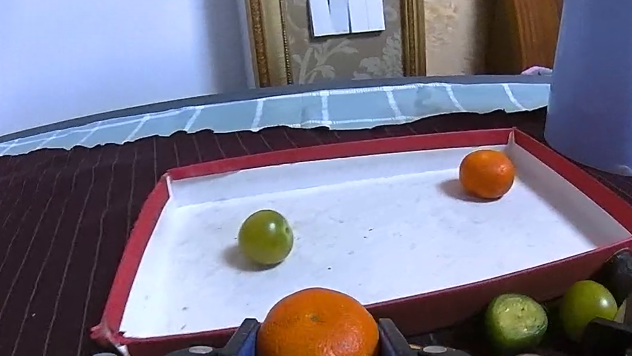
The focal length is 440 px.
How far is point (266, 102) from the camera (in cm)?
60.4
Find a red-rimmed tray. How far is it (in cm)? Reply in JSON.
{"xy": [388, 228], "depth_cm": 30.5}
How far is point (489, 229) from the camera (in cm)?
29.4
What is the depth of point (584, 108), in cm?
36.5
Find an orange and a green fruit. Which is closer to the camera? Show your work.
Orange: at (316, 340), depth ~ 12.5 cm
Green fruit: at (264, 237), depth ~ 26.7 cm
Depths: 12.5 < 26.7
Closer: orange
